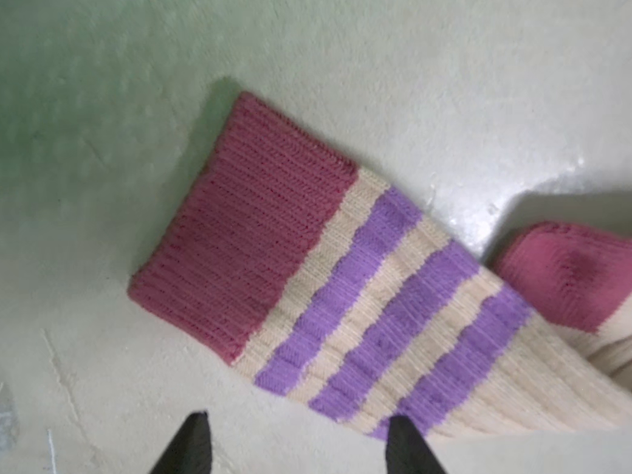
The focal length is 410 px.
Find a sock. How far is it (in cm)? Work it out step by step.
Location: (299, 268)
Edge pixels: (336, 421), (459, 244)
Size in pixels = sqrt((459 - 336)^2 + (421 - 244)^2) = 216 px
True size ≈ 7.4 cm
Depth = focal length * true size / size in pixels = 410 * 7.4 / 216 = 14.0 cm
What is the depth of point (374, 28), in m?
0.112
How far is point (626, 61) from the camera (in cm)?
11.8
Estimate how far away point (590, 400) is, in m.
0.135
